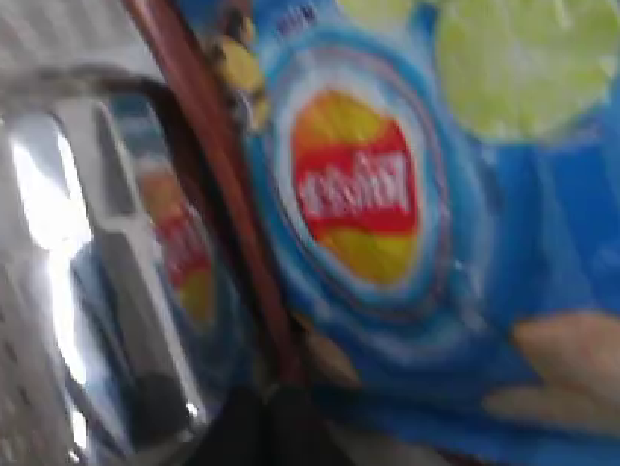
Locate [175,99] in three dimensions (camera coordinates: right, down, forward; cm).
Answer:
(-2.7, -2.6, 14.6)

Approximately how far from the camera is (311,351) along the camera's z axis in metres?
0.157

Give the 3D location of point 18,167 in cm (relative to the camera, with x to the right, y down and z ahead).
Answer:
(-5.4, -1.2, 13.5)

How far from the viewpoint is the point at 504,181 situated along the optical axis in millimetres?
120

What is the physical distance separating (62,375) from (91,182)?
3.7 centimetres

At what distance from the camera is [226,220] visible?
0.151m

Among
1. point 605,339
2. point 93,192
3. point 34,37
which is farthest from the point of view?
point 34,37

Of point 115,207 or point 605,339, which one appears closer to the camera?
point 605,339

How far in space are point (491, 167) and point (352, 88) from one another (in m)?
0.027

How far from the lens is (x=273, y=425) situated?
0.100m

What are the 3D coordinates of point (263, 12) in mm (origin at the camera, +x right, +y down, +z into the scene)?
(-8, -39, 133)

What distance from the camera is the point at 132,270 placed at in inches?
5.48

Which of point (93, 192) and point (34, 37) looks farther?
point (34, 37)

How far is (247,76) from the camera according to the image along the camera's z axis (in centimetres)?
13.8

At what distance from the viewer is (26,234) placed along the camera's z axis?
0.136 meters

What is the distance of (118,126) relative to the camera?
0.140 meters

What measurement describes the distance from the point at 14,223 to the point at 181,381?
0.142 ft

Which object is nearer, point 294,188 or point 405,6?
point 405,6

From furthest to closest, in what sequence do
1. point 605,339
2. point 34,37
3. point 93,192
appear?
point 34,37
point 93,192
point 605,339

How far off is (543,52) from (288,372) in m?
0.081

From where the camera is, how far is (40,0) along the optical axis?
0.209m

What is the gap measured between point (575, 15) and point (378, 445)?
0.137 metres
